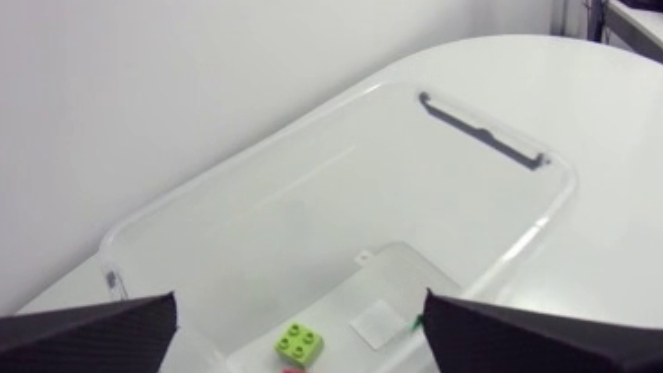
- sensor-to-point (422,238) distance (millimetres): 431
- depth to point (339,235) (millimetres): 396
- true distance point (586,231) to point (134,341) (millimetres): 472
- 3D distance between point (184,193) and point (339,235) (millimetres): 166
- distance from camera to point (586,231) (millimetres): 405
